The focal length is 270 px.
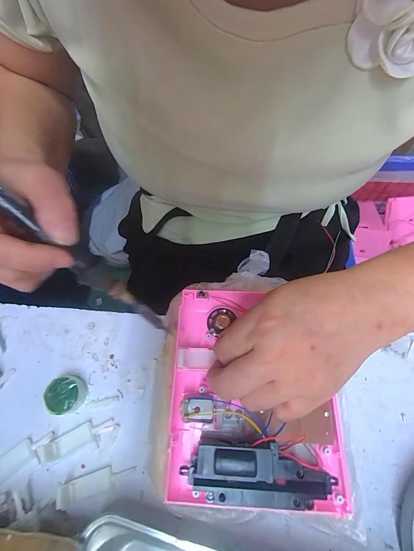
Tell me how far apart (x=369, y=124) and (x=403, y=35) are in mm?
49

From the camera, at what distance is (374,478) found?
0.227 meters

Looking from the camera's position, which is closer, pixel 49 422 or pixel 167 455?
pixel 167 455

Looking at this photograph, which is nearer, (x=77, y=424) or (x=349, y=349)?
(x=349, y=349)

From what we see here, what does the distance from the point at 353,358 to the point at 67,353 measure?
0.261 m

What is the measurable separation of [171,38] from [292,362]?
215 mm

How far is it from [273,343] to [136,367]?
0.161m

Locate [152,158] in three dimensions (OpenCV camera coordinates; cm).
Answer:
(-4.7, -10.0, 22.8)

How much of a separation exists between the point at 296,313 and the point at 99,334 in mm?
207

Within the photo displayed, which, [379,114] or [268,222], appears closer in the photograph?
[379,114]

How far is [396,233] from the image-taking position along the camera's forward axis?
0.751m

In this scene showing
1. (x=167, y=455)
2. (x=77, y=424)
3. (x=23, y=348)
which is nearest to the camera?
(x=167, y=455)

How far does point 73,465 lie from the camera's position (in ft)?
0.770

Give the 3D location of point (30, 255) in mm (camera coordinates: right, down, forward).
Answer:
(-103, -12, 156)

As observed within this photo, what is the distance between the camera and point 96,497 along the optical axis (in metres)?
0.224

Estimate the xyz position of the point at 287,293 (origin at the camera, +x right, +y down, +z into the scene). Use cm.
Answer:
(5.6, 1.2, 18.6)

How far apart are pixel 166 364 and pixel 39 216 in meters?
0.147

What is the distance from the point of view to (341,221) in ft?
1.306

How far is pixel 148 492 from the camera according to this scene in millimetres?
226

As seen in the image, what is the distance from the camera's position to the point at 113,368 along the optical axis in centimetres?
26.9

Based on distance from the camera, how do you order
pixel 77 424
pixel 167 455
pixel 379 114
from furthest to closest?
pixel 77 424 → pixel 167 455 → pixel 379 114

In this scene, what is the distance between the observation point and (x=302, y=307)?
17.6 cm

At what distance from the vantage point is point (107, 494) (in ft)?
0.738
